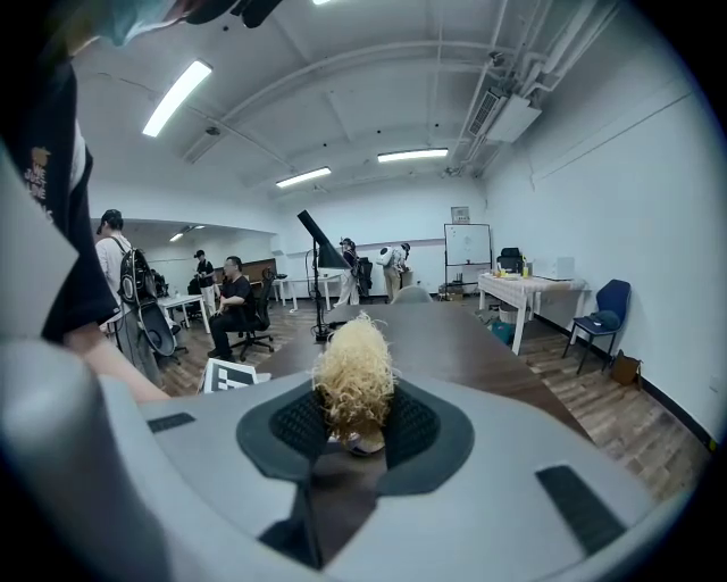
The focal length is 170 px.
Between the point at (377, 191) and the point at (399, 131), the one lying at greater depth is the point at (377, 191).
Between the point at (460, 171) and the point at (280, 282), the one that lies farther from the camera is the point at (280, 282).
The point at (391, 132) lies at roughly 2.45 m from the camera.
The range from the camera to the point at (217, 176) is 2.61 m.
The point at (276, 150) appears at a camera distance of 2.62 m.
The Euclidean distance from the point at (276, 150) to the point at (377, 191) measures 2.46 m.
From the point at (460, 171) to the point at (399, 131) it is 1.81 m.
